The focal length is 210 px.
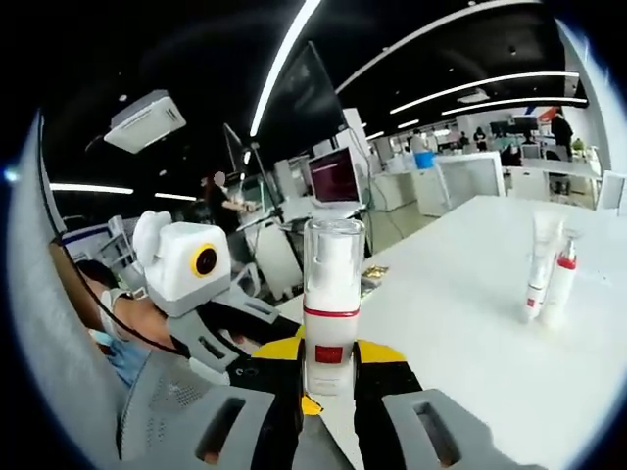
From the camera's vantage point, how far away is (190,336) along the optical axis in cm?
11.9

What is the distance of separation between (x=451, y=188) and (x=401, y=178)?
2718 mm

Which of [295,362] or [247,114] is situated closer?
[295,362]

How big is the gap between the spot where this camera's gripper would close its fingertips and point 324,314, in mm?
40

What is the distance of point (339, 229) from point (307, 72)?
0.742 meters

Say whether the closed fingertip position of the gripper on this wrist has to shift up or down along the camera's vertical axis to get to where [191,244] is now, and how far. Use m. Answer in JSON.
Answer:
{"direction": "up", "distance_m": 0.056}

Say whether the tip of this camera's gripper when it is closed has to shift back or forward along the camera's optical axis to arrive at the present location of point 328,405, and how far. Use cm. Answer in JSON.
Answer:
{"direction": "forward", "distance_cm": 11.3}

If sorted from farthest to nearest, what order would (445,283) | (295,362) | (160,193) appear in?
(160,193) > (445,283) > (295,362)

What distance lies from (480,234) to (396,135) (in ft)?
17.720

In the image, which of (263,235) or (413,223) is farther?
(413,223)

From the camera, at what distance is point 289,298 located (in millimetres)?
1824

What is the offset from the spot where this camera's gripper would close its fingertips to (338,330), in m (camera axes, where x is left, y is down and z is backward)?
(0.005, -0.013, 0.030)

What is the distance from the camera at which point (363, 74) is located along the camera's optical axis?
2.814m

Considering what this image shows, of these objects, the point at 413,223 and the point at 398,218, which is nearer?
the point at 413,223

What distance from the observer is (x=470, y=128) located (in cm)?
384.5

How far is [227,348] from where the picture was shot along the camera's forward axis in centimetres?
12.4

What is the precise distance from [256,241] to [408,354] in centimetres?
170.5

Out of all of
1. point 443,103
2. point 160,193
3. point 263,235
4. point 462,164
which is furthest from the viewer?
point 443,103

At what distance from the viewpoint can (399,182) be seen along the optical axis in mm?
3603

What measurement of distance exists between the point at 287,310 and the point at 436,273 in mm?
394

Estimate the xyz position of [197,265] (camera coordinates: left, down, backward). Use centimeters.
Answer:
(9.5, 1.5, -13.2)

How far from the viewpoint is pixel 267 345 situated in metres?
0.089

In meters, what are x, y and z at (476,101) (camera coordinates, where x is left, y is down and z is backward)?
(-3.902, -3.761, -3.309)

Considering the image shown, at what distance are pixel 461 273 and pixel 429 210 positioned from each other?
2.759m

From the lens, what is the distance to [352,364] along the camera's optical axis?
100 millimetres

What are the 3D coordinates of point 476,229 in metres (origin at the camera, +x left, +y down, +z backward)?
(-0.521, -0.056, -0.584)

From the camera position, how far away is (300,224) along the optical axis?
2.527 feet
